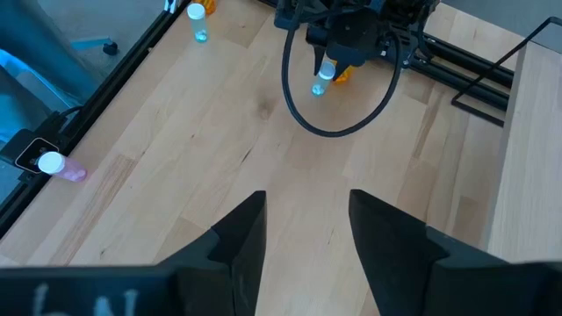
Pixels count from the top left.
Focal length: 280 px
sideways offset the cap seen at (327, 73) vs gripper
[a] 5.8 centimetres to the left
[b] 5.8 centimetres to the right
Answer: [b] 5.8 centimetres to the right
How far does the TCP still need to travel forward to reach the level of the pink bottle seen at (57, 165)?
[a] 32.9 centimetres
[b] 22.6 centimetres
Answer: [b] 22.6 centimetres
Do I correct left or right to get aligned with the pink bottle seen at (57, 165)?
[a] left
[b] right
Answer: [a] left
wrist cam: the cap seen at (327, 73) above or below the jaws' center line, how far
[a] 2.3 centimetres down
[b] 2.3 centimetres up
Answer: [b] 2.3 centimetres up
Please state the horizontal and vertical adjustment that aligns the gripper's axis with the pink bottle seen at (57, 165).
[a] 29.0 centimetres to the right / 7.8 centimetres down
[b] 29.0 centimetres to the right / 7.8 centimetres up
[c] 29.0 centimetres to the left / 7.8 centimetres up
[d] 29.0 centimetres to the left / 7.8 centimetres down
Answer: [d] 29.0 centimetres to the left / 7.8 centimetres down
